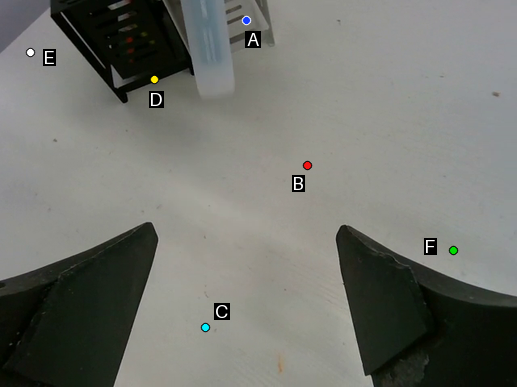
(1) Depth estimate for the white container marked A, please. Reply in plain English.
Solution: It's 0.387 metres away.
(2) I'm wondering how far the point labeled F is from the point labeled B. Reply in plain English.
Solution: They're about 0.154 metres apart.
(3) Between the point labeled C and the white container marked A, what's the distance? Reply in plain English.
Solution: I get 0.354 metres.
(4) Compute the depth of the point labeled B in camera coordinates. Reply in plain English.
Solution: Somewhere near 0.333 metres.
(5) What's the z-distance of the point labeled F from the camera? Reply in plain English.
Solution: The camera is 0.272 metres from the point labeled F.
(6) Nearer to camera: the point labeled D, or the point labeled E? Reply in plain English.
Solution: I'd say the point labeled D.
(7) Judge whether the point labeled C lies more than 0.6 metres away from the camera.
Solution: No.
